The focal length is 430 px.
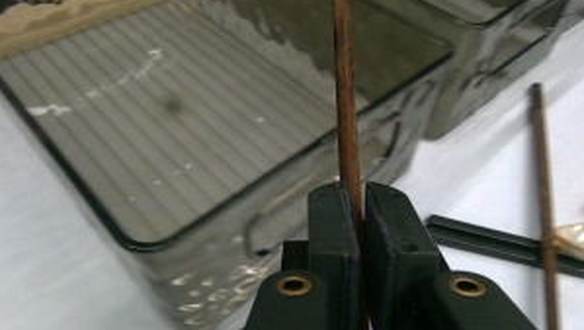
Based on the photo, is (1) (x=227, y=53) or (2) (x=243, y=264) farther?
(1) (x=227, y=53)

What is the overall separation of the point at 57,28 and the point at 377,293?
318 millimetres

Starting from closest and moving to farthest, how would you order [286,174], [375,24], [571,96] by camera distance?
1. [286,174]
2. [375,24]
3. [571,96]

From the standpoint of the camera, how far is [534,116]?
0.268 meters

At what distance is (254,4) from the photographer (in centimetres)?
28.1

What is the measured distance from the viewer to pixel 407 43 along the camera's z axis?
0.202 meters

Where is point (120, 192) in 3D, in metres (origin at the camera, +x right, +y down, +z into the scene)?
(-0.088, 0.014, 0.222)

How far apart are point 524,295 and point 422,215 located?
61 millimetres

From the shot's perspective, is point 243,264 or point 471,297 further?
point 243,264

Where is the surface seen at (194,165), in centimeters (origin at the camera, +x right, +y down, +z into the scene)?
(-5.3, 0.0, 23.5)

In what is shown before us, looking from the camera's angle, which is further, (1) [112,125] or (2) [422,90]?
(1) [112,125]

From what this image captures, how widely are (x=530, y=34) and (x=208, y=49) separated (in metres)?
0.208

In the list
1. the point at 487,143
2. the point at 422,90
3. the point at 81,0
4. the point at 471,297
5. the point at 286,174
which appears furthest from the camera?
the point at 81,0

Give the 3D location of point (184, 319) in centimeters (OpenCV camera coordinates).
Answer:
(-3.9, 5.7, 15.5)

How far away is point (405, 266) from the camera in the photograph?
2.89 inches

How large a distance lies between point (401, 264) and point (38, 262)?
7.26 inches

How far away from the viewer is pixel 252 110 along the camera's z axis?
265mm

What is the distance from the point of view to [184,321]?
0.156 metres

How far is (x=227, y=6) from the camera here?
0.307m

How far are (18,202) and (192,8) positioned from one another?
0.635 feet

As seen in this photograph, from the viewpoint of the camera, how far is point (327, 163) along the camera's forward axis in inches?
6.13

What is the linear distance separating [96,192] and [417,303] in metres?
0.192

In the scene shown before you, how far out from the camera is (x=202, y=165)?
23.5 centimetres
